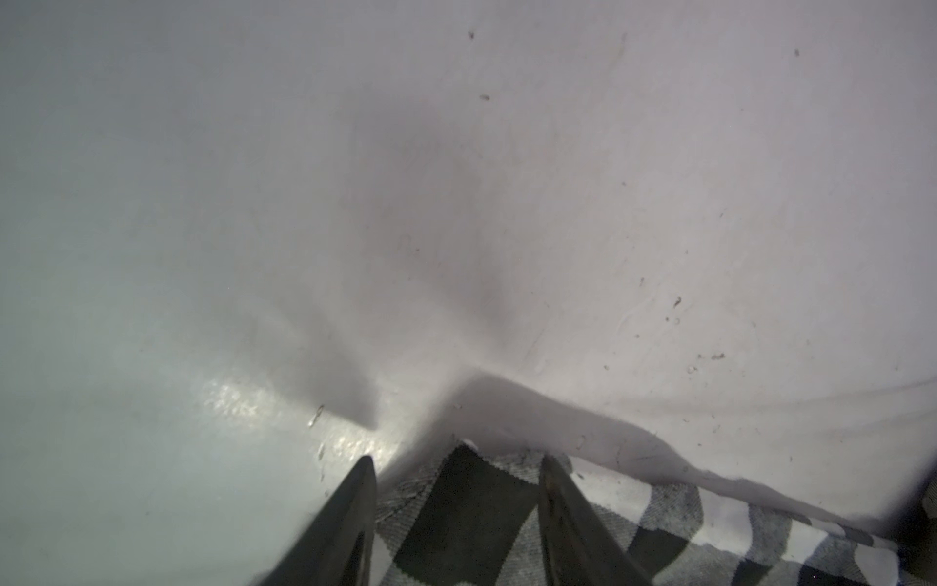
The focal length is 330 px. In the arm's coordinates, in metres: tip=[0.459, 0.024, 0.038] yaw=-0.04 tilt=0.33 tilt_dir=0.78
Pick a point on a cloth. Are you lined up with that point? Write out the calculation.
Cloth: at (466, 485)
Where the gripper would land: (447, 436)
Offset right in the picture ~ 0.006 m
Offset up in the picture ~ -0.017 m
Picture right, in the arm's axes = (cos(yaw), sin(yaw)) = (cos(-0.04), sin(-0.04)) = (0.999, -0.040)
Picture up, in the arm's axes = (-sin(yaw), cos(yaw)) = (0.040, 0.999)
Move = offset right * picture right + offset up * picture up = 0.006 * (0.999, -0.040) + (-0.017) * (0.040, 0.999) = (0.005, -0.017) m
New position = tip + move = (0.459, 0.024) + (0.005, -0.017) = (0.464, 0.007) m
Length of the move = sqrt(0.005**2 + (-0.017)**2) = 0.018 m
Lined up (within 0.02 m)? 0.018 < 0.02, so yes
